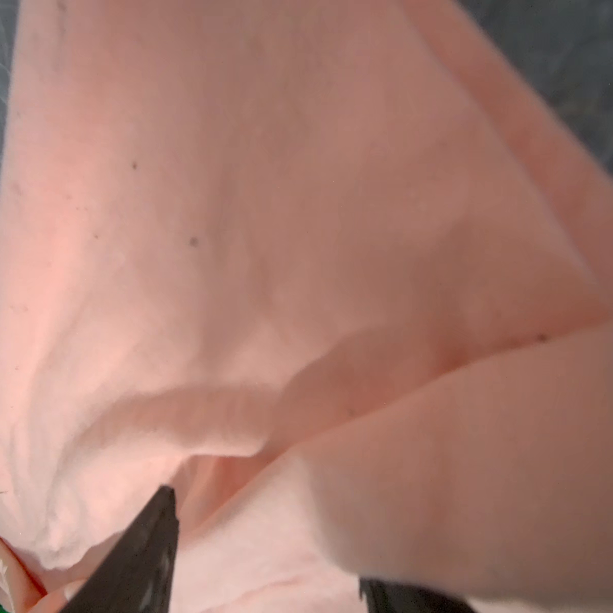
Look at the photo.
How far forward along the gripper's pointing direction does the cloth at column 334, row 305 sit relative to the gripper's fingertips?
About 1.2cm.

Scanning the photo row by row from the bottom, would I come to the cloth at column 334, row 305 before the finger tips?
No.

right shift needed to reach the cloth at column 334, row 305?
yes

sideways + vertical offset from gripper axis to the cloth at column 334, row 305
Right by 1.7cm and up by 5.1cm.

